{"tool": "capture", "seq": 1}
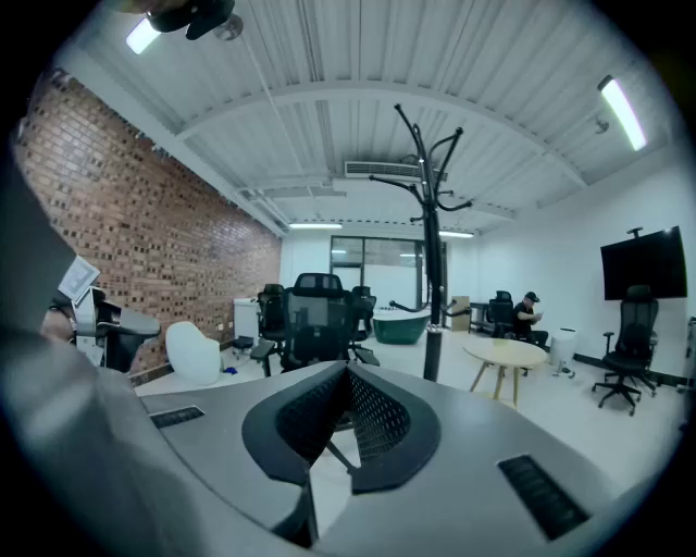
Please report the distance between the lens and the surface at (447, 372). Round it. 2.3 m
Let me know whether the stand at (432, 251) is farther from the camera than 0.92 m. No
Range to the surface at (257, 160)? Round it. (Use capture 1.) 2.3 m
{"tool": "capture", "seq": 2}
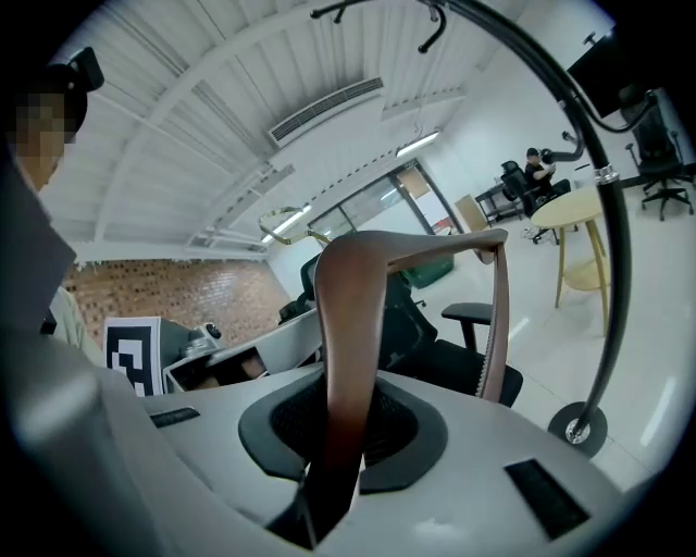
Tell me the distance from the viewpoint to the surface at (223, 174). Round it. 1.9 m
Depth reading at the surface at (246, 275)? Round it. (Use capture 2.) 3.6 m
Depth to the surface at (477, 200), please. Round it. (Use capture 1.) 3.1 m
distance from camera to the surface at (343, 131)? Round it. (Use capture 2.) 2.1 m
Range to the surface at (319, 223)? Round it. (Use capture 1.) 4.3 m
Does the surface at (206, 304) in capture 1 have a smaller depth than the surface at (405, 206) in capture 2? Yes
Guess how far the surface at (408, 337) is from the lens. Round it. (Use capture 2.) 0.8 m
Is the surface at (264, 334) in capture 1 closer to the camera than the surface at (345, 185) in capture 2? Yes
